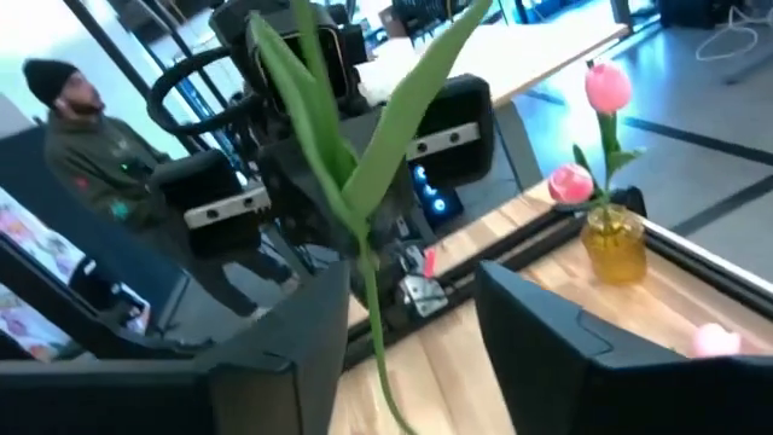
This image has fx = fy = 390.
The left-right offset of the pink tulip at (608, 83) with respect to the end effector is 17.2 centimetres to the right.
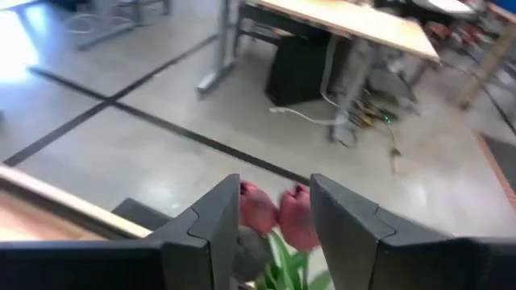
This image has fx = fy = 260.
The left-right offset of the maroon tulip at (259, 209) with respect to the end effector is 0.9 centimetres to the left.
